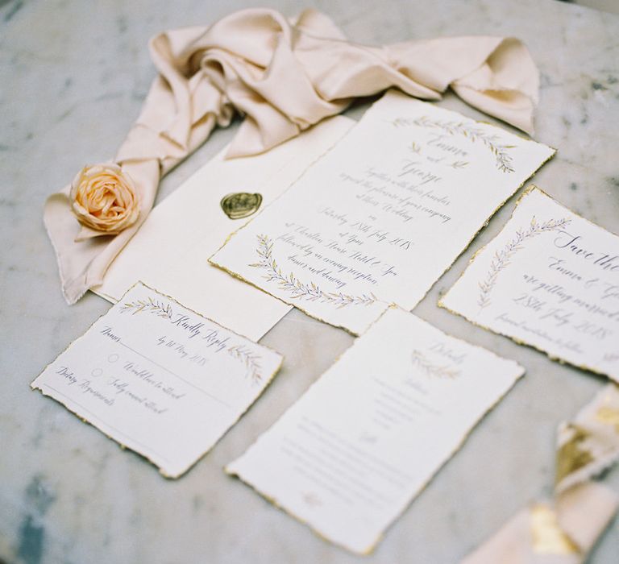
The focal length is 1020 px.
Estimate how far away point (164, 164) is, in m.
0.680
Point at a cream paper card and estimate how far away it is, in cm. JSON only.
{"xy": [382, 212], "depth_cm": 62.7}
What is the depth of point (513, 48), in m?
0.694
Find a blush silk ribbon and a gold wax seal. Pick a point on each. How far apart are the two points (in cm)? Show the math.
Blush silk ribbon: pixel (278, 101), depth ≈ 67.4 cm
Gold wax seal: pixel (240, 205), depth ≈ 65.1 cm
Difference in the image plane ≈ 7.4 cm
Depth difference = 67.4 − 65.1 = 2.3 cm
Distance = √(difference in the image plane² + depth difference²) = √(7.4² + 2.3²) = 7.7 cm
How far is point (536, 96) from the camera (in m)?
0.673
